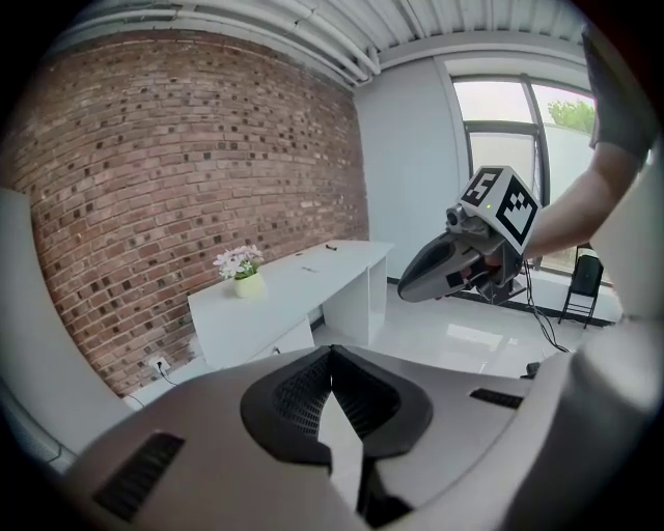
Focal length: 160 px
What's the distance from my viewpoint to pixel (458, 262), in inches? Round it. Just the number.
6
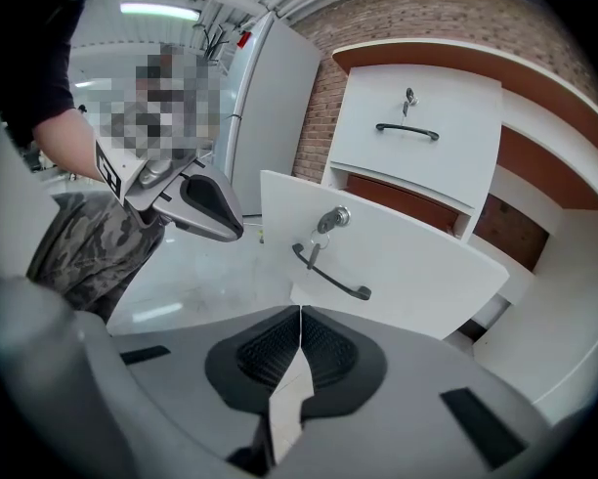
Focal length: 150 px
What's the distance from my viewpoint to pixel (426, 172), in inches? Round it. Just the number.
7
